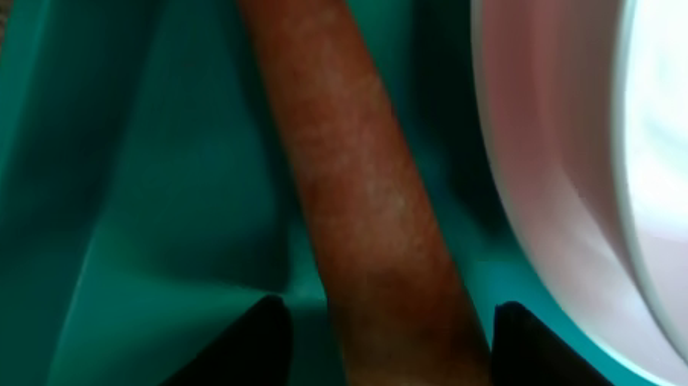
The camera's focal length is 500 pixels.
I can touch the teal tray at <128, 231> with my fingertips by moving 5 cm to the left, 1 cm up and 1 cm forward.
